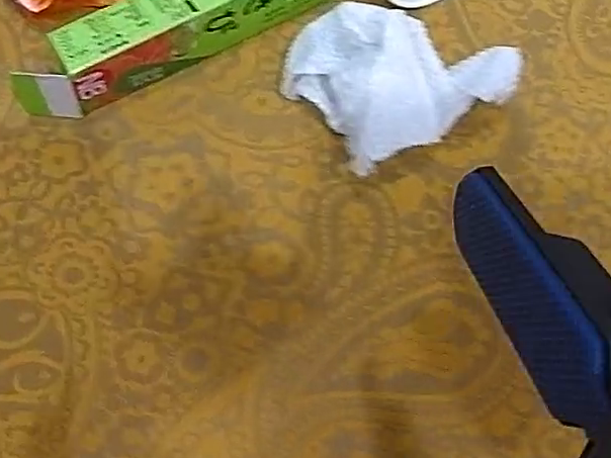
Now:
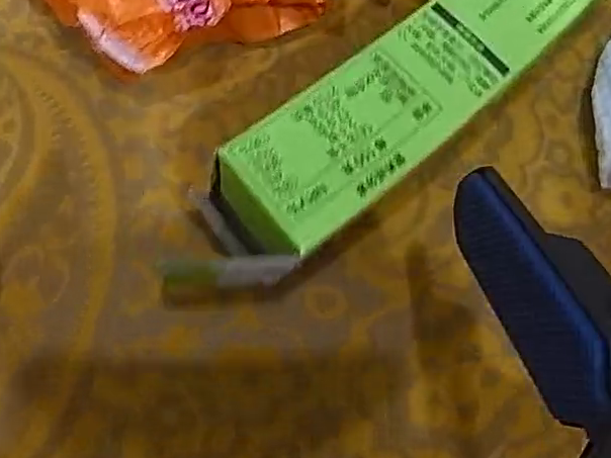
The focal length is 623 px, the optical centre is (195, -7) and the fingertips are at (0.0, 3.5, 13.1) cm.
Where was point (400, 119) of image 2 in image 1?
[130, 26]
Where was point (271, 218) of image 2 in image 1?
[62, 61]
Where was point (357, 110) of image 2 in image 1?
[112, 21]
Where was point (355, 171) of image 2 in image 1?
[103, 44]
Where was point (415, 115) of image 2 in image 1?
[138, 25]
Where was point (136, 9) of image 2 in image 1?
out of view
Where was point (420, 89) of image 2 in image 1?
[145, 15]
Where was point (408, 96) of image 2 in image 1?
[138, 17]
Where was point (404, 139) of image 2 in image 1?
[129, 34]
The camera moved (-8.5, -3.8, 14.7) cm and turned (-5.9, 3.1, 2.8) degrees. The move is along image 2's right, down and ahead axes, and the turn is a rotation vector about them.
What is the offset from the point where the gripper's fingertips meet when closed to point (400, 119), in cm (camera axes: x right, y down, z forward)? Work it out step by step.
Same point in image 1: (130, 26)
Lens distortion: significant, but it mostly cancels in the depth
Corrected for the turn = (130, 26) rotated by (5.9, -3.1, -2.8) degrees = (96, -34)
Disparity in x = 96 - 400 = -304 px
Pixels from centre = 96 - 195 = -99 px
Depth = (focal length × move right - pixels from centre × move ahead) / disparity = (623 × (-8.5) - (-99) × 14.7) / (-304) = (-5295.5 - (-1455.3)) / (-304) = -3840.2 / (-304) = 12.6 cm
Right of the camera ≈ 4.4 cm
Down from the camera ≈ 2.7 cm
From the fingertips = (right, down, depth) - fingertips = (4.4, 2.7, 12.6) - (0.0, 3.5, 13.1) = (4.4, -0.8, -0.5) cm
If I closed now, would that point be between the fingertips? maybe
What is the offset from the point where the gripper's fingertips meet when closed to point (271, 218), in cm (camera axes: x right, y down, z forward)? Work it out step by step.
Same point in image 1: (62, 61)
Lens distortion: small
Corrected for the turn = (62, 61) rotated by (5.9, -3.1, -2.8) degrees = (29, 4)
Disparity in x = 29 - 271 = -242 px
Pixels from centre = 29 - 195 = -166 px
Depth = (focal length × move right - pixels from centre × move ahead) / disparity = (623 × (-8.5) - (-166) × 14.7) / (-242) = (-5295.5 - (-2440.2)) / (-242) = -2855.3 / (-242) = 11.8 cm
Right of the camera ≈ 1.5 cm
Down from the camera ≈ 4.5 cm
From the fingertips = (right, down, depth) - fingertips = (1.5, 4.5, 11.8) - (0.0, 3.5, 13.1) = (1.5, 1.0, -1.3) cm
If I closed now, would that point be between the fingertips? yes
